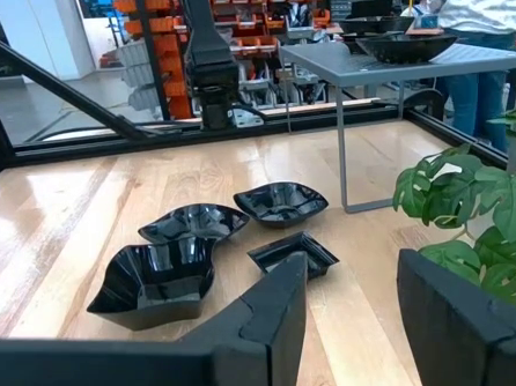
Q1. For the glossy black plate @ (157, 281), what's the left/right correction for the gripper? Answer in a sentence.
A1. Taken left-right from the claw, the glossy black plate @ (157, 281) is located 14.8 centimetres to the left.

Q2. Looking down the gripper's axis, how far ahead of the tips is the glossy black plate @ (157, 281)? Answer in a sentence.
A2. To be level with the glossy black plate @ (157, 281), the gripper must still advance 18.8 centimetres.

